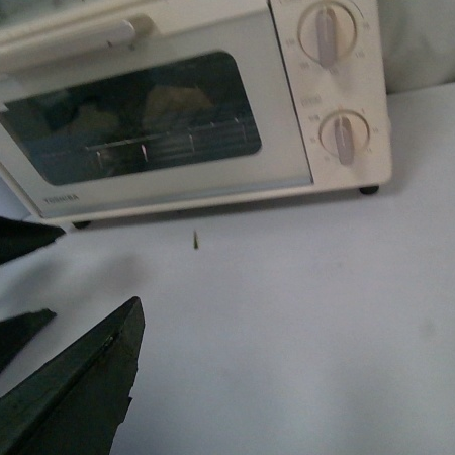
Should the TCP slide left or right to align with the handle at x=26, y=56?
left
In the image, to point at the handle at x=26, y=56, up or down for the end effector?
up
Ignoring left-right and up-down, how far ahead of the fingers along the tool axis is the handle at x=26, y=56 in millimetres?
217 millimeters
